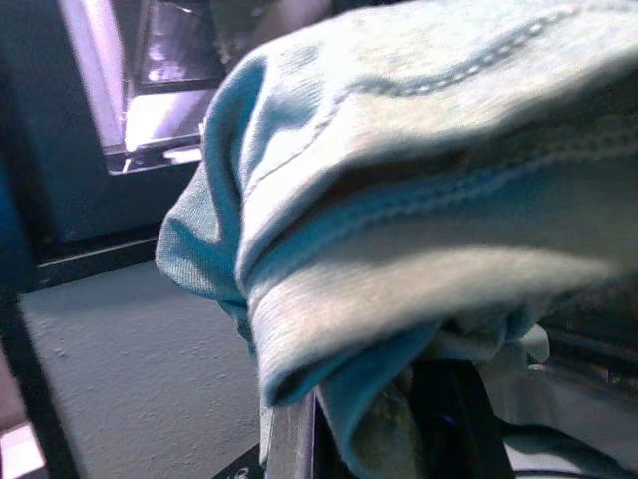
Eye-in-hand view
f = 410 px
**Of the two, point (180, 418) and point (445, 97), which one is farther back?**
point (180, 418)

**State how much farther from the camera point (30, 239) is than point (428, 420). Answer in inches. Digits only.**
13.2

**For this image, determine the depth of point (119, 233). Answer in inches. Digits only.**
17.5

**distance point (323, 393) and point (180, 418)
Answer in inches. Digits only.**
18.2

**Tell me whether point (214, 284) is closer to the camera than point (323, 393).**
No

